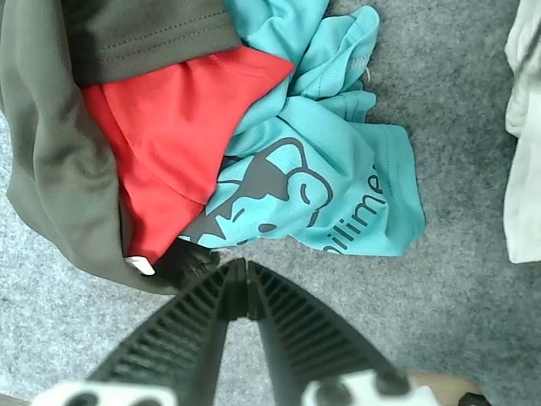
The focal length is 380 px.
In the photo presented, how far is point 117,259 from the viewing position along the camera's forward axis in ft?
0.669

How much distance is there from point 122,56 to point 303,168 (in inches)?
4.19

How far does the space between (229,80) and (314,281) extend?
13.8 cm

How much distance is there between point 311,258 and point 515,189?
12.3cm

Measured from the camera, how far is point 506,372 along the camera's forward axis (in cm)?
24.0

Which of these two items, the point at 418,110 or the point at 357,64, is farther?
the point at 418,110

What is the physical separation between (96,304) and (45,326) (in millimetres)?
48

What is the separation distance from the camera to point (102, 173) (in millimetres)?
201

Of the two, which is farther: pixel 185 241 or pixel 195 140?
pixel 185 241

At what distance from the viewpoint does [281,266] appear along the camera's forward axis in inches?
10.12

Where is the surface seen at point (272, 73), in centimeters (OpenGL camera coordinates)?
(0.2, 6.6, -19.4)

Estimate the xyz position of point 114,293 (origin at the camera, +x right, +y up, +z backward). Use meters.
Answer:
(-0.114, -0.066, -0.283)

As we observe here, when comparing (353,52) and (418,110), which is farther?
(418,110)

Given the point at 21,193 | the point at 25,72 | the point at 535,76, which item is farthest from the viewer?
the point at 21,193

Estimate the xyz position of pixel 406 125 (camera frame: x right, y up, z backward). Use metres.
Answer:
(0.084, 0.048, -0.235)

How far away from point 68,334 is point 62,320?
0.011 metres

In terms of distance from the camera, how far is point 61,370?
0.965 feet

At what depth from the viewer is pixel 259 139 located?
8.14 inches

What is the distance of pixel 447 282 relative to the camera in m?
0.241

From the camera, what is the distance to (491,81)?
0.737 ft

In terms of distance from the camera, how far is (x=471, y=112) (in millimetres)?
228

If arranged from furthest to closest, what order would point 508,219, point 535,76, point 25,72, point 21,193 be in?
point 21,193 > point 508,219 > point 535,76 > point 25,72

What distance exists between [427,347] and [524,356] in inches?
2.30
